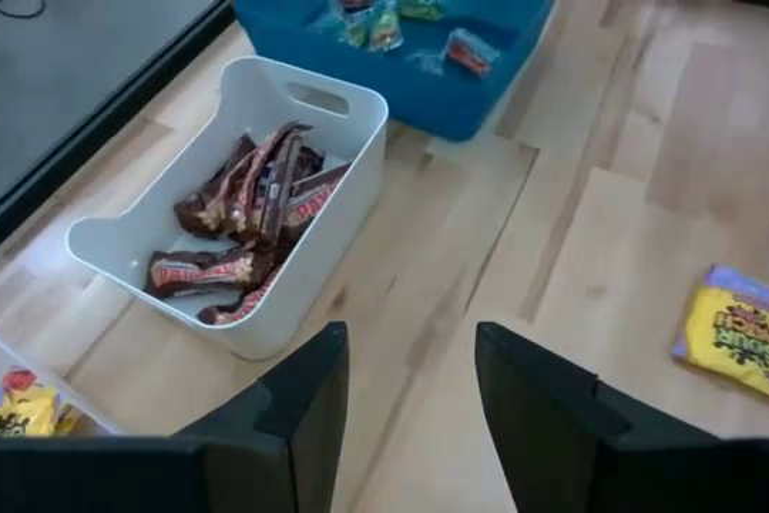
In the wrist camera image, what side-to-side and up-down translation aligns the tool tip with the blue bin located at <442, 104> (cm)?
4.5cm right, then 4.7cm up.
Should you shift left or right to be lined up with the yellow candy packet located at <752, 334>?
Right.
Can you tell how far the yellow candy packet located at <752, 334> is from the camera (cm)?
Approx. 28.9cm.
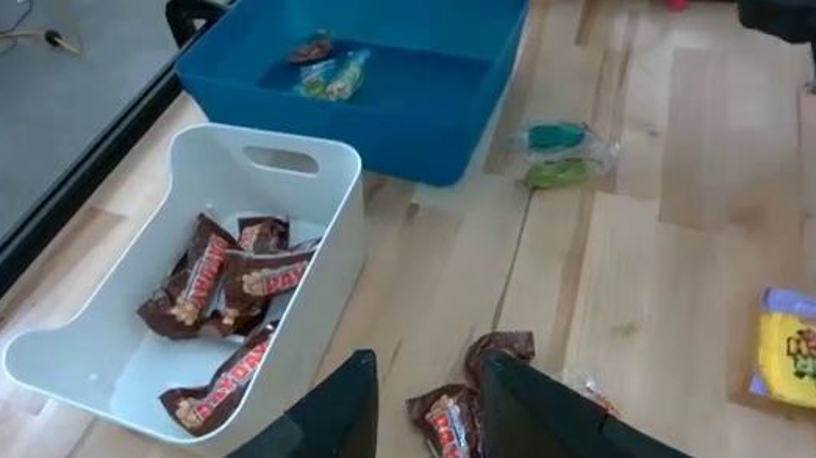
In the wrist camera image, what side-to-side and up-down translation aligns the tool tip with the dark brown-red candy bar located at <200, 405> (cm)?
11.4cm left, then 10.7cm down.
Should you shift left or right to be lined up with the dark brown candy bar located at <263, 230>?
Left.
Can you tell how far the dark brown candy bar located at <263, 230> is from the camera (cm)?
Approx. 35.2cm.
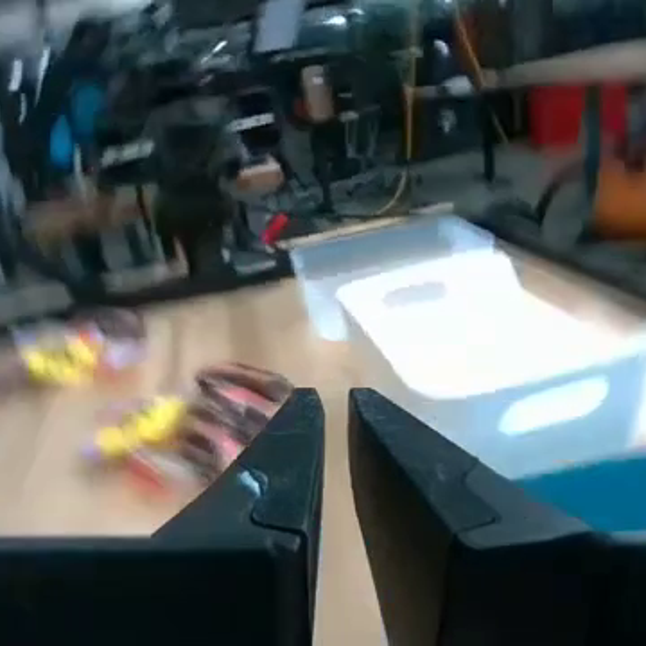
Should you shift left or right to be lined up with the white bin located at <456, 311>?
Right.
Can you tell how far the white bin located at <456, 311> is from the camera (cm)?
Approx. 47.8cm.
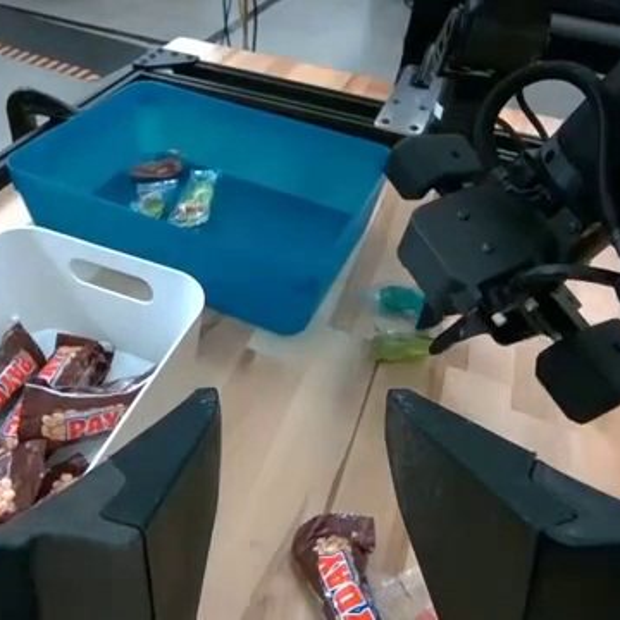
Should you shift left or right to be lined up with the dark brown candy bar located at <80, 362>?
Left.
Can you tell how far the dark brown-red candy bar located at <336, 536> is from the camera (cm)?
Approx. 27.6cm.
